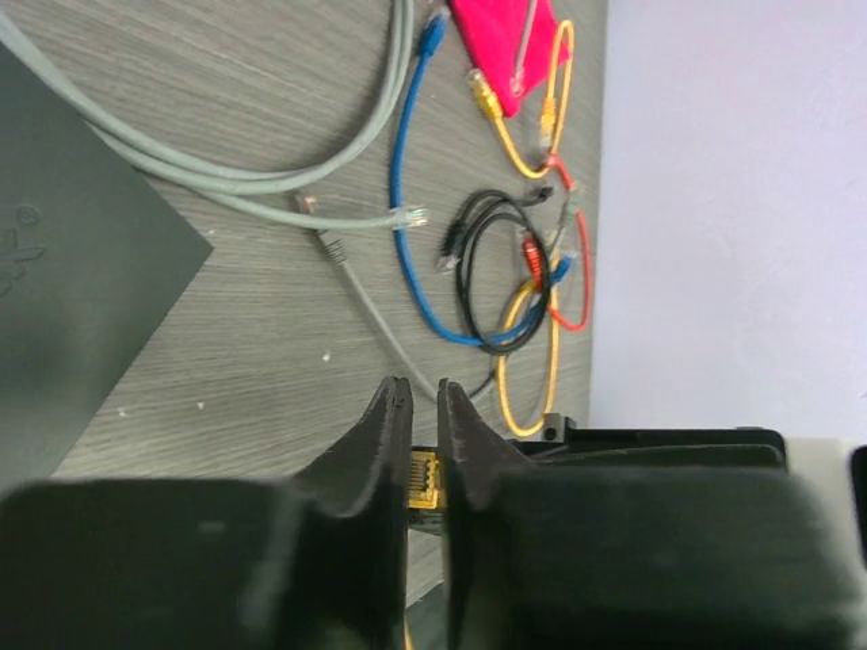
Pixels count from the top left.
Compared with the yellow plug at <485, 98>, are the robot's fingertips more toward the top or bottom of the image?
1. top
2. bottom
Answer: 2
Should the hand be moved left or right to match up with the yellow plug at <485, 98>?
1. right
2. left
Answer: 1
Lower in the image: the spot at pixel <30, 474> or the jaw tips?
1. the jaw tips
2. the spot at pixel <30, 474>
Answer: 2
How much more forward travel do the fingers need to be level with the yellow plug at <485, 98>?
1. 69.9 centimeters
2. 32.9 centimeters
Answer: 2
